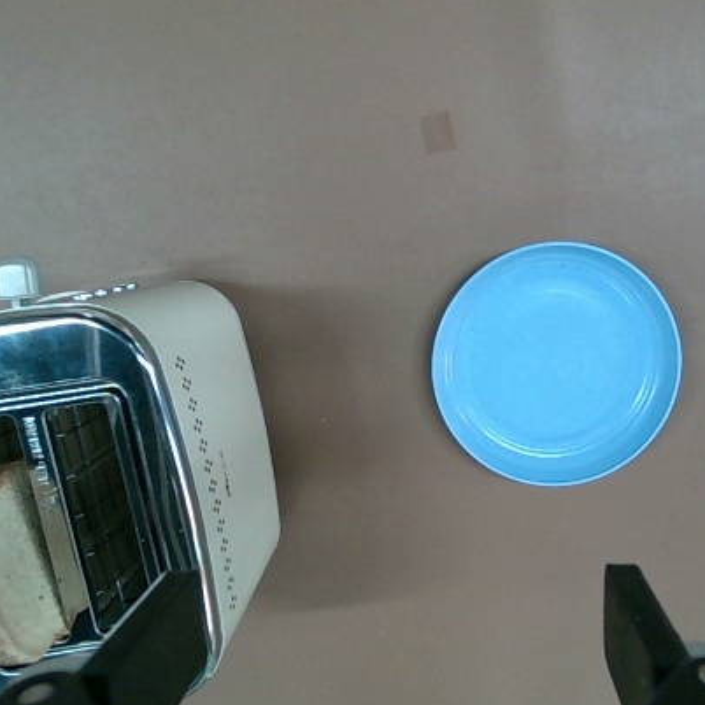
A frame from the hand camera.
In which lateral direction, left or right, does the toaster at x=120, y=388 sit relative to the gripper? left
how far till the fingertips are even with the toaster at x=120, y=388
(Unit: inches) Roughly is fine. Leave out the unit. 8
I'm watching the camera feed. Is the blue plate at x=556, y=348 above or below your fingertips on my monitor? above
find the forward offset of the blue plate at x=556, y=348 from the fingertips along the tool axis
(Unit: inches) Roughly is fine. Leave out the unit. 15
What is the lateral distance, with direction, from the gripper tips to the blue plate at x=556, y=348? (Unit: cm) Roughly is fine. right by 10
